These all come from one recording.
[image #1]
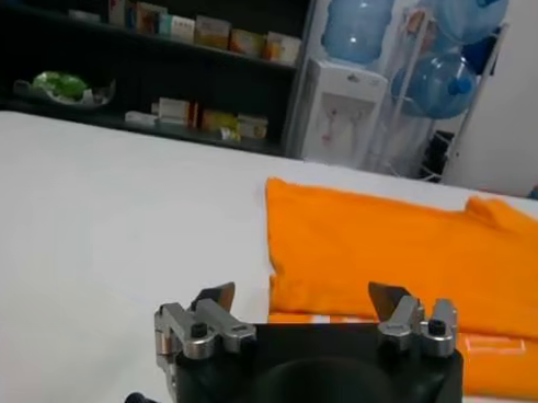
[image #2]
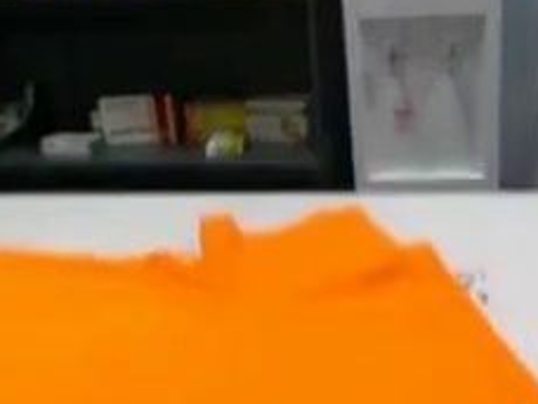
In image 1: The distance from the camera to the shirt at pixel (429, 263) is 391 millimeters.
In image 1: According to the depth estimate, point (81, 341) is 237 millimeters from the camera.
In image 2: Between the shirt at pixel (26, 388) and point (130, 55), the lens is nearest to the shirt at pixel (26, 388).
